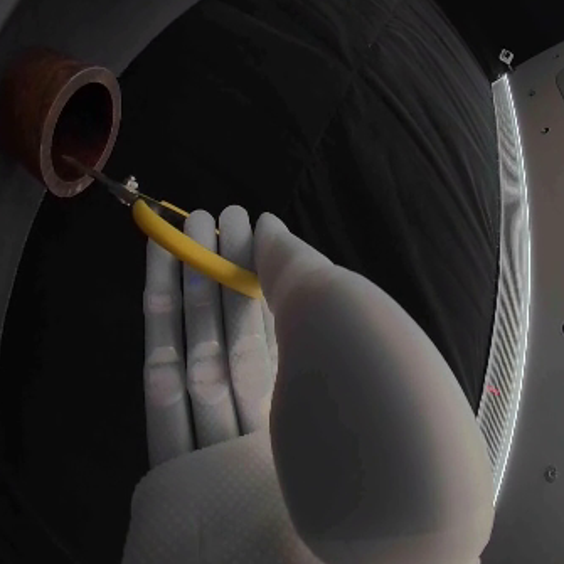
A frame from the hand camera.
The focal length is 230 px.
Prompt: Depth of the spot at pixel (329, 175) from the viewer? Answer in a sentence.
Response: Its depth is about 69.1 centimeters.

Prompt: Where along the depth axis is the black worktop located at (325, 128), counting from the camera? Answer in a sentence.
Response: The camera is 70.2 centimeters from the black worktop located at (325, 128).

Prompt: Let me know how far beyond the spot at pixel (278, 145) the spot at pixel (514, 339) sits along the viewing direction. Tell me briefly.
Response: About 17.4 centimeters further away.

Prompt: Depth of the spot at pixel (421, 111) from the viewer? Tell me briefly.
Response: Looks like 90.6 centimeters.

Prompt: Depth of the spot at pixel (398, 283) from the viewer? Answer in a sentence.
Response: The depth is 75.4 centimeters.

Prompt: The spot at pixel (180, 113) — depth? Tell me briefly.
Response: 56.7 centimeters from the camera.

